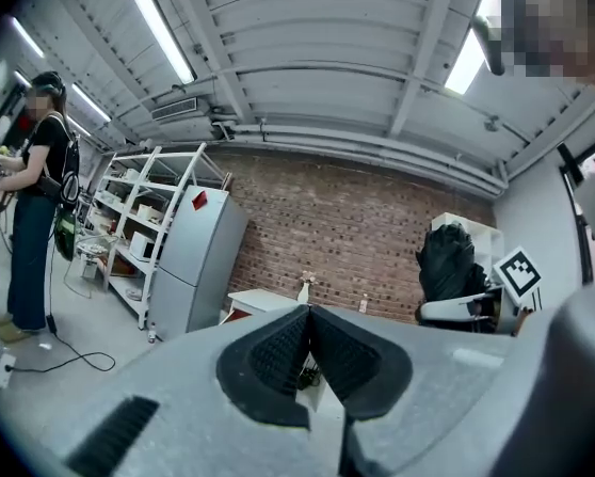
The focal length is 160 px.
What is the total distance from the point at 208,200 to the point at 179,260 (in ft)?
1.95

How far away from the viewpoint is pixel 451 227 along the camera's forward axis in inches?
7.87

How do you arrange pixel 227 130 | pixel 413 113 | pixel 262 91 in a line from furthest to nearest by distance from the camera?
pixel 227 130, pixel 262 91, pixel 413 113

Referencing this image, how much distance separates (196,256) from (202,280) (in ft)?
0.66

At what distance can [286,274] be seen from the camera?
1.68 m

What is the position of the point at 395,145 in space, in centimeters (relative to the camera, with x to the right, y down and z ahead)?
(97.3, -93.0, 130.8)

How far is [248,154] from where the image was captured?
2.08 m

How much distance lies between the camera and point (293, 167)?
191.8 centimetres

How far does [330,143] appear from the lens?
5.156 feet

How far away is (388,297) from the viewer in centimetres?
143.1

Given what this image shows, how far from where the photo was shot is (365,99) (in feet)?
4.02

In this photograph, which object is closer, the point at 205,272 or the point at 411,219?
the point at 205,272

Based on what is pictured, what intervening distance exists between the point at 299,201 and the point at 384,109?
4.545 feet

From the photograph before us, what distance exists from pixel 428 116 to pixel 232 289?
278.4 cm

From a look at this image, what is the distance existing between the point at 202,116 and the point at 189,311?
232.9cm

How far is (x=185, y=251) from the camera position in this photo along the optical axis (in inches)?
49.87

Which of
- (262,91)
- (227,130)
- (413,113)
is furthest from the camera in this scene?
(227,130)

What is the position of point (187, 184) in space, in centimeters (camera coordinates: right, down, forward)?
(-133.5, -63.6, 168.9)

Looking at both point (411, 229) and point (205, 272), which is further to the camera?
point (411, 229)

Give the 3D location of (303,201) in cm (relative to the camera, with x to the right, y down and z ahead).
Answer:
(6.5, -42.7, 180.7)

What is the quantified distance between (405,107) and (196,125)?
2.61 m

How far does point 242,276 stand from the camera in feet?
5.80

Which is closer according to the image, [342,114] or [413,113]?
[413,113]
